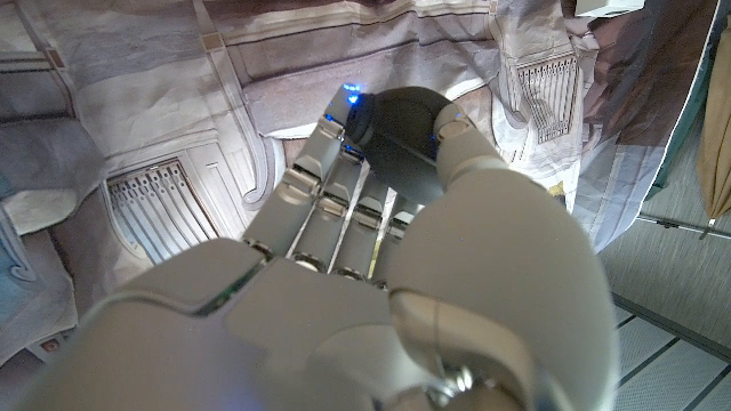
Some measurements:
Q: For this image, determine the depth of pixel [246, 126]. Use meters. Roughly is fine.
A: 0.40 m
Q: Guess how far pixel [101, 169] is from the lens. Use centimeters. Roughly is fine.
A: 35 cm
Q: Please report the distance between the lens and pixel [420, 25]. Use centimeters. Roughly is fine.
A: 51 cm
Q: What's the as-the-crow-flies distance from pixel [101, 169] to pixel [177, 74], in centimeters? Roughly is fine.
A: 16 cm
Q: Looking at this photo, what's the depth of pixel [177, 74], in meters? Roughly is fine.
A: 0.35 m
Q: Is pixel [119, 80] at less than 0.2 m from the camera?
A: no
